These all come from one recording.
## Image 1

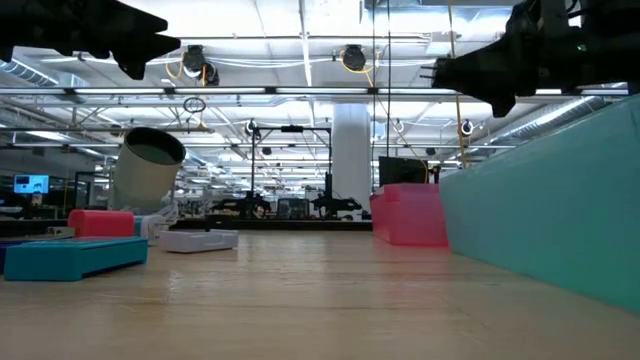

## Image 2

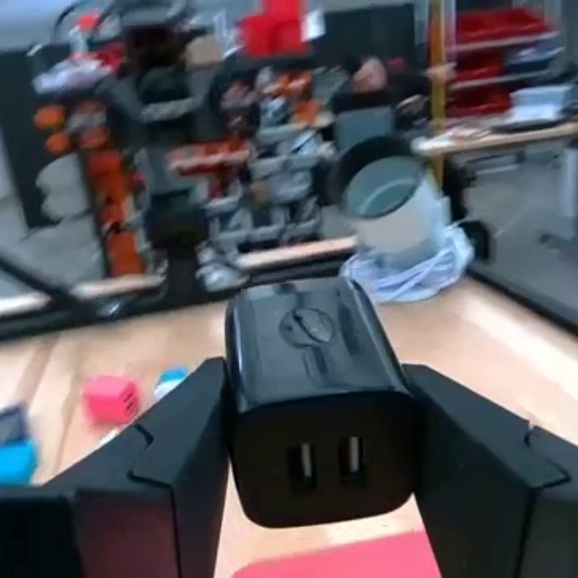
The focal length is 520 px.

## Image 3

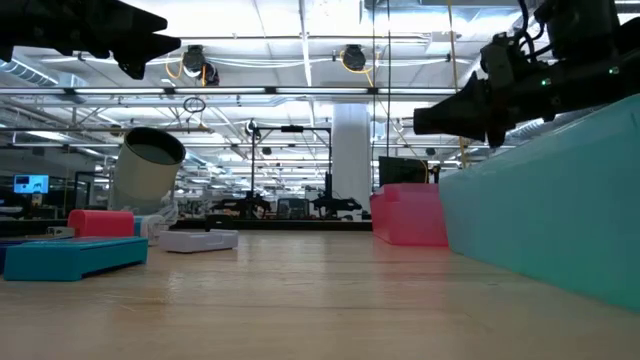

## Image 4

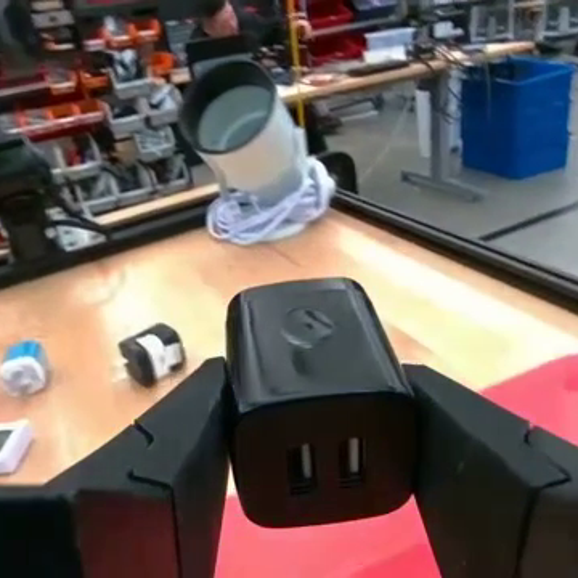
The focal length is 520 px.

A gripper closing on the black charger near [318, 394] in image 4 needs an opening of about 2.9 cm.
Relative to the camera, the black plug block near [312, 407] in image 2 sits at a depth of 8.5 cm.
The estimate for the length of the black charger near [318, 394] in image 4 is 4.8 cm.
